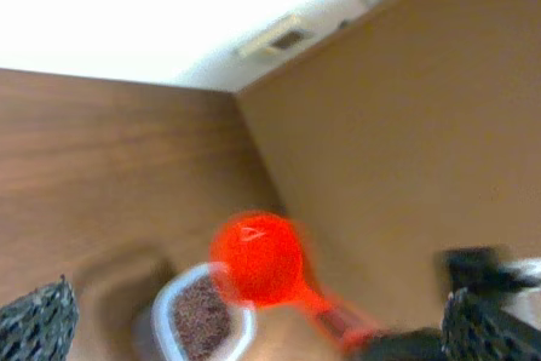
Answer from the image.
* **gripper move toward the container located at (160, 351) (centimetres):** left: 11.4, down: 28.7 and forward: 22.0
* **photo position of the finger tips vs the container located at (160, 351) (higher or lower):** higher
